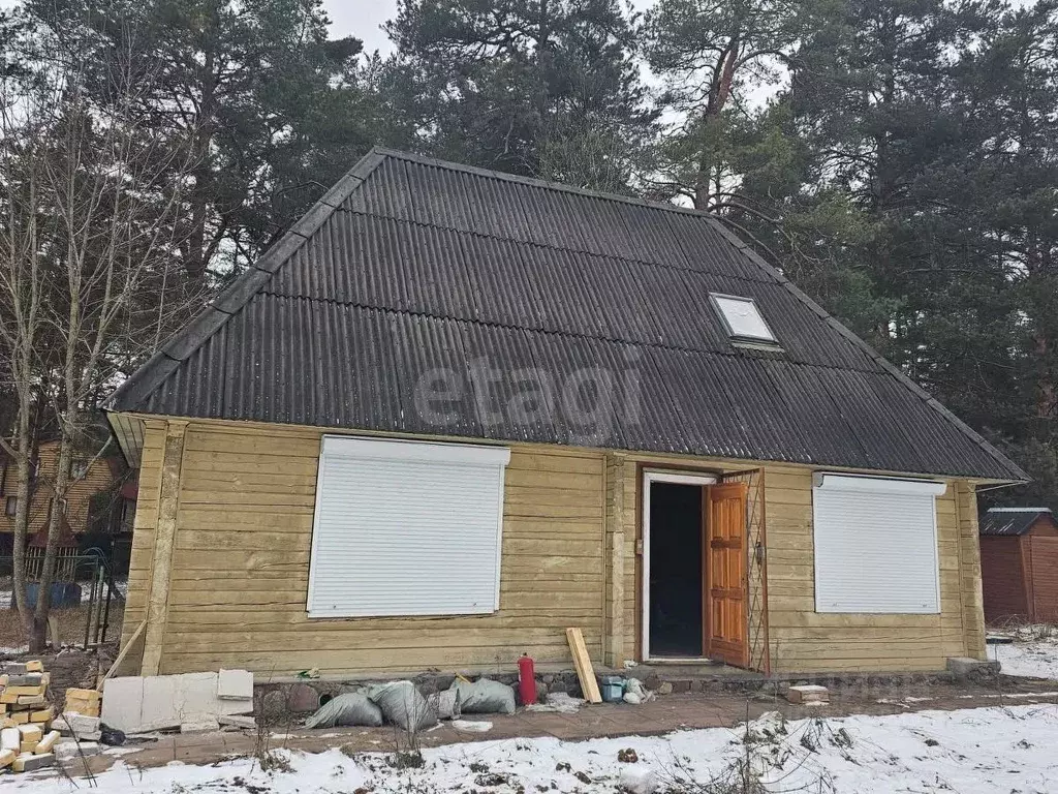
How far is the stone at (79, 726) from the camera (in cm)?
601.6
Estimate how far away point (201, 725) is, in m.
6.482
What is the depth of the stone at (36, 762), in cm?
521.1
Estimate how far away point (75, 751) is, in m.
5.715
